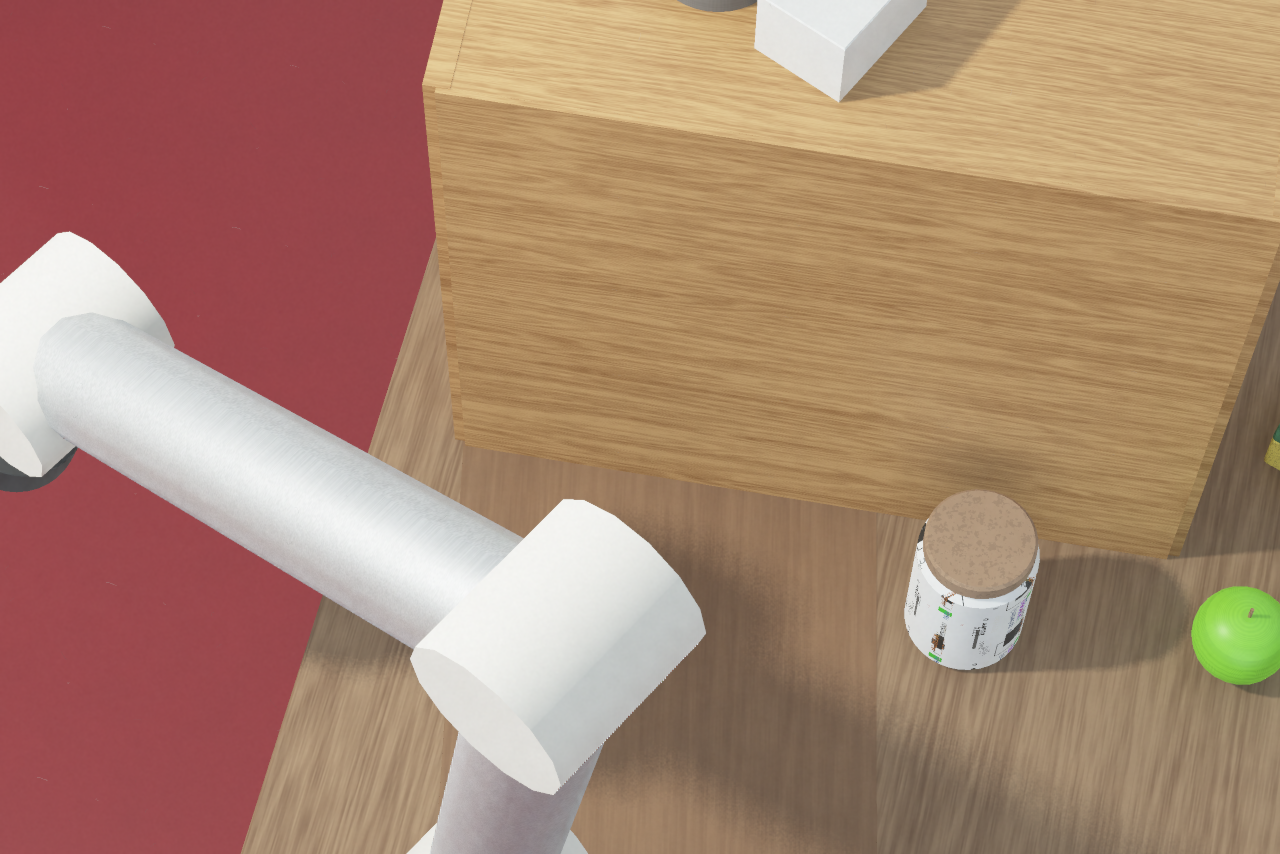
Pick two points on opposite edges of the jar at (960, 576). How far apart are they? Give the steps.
Actual size ~ 7.5 cm
Opposite edges: (913, 567), (1031, 591)
Size in the image = sqrt((1031 - 913)**2 + (591 - 567)**2) = 120 px
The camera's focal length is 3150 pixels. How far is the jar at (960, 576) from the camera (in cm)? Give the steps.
Depth = focal length * actual size / size in the image = 3150 * 7.5 / 120 = 196.9 cm
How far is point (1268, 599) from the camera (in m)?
2.022
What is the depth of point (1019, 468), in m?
2.019
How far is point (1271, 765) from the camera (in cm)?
202.5
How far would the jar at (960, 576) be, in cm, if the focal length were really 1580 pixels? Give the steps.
Depth = focal length * actual size / size in the image = 1580 * 7.5 / 120 = 98.8 cm
